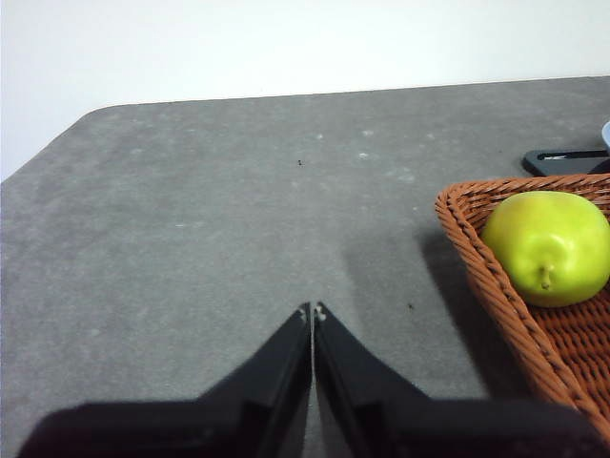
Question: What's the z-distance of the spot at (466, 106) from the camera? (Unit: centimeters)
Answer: I'd estimate 64.5 centimeters.

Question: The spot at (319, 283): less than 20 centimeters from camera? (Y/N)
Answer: N

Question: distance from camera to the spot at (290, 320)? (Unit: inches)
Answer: Looks like 4.6 inches.

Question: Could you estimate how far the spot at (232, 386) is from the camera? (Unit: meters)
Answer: Its depth is about 0.083 meters.

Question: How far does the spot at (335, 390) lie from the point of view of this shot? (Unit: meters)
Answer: The camera is 0.090 meters from the spot at (335, 390).

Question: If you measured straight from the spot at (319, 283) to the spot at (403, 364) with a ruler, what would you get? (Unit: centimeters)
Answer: They're about 9.1 centimeters apart.

